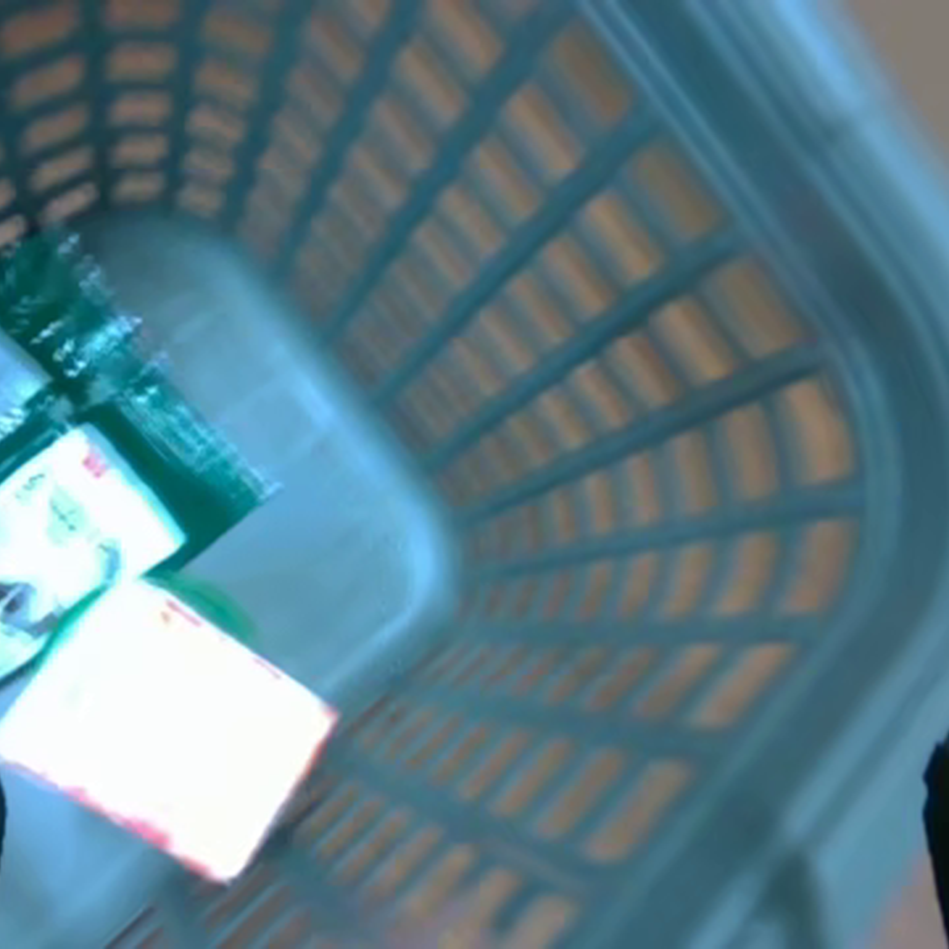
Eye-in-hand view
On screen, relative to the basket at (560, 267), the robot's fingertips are lower.
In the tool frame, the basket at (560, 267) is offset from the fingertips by 2.4cm to the right, 1.6cm up and 18.5cm forward.
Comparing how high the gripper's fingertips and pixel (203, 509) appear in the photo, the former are lower.
